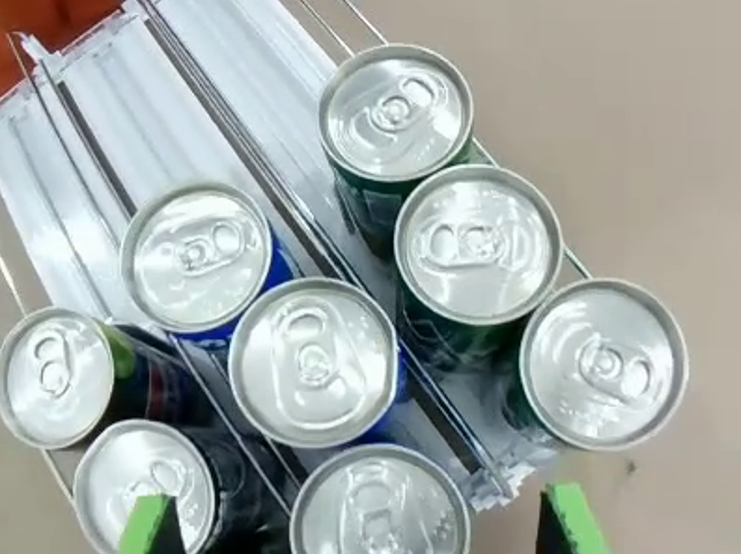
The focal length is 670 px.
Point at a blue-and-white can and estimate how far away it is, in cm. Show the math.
Pixel: (316, 364)
Edges: (228, 362), (398, 362)
Size in the image = 398 - 228 = 170 px
Actual size ~ 5.1 cm
Distance = focal length * actual size / size in the image = 670 * 5.1 / 170 = 20.1 cm
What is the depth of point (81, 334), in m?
0.23
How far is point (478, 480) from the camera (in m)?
0.31
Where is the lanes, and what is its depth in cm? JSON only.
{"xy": [137, 84], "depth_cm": 38.5}
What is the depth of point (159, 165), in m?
0.37
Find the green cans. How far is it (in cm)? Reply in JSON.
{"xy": [471, 239], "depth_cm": 20.2}
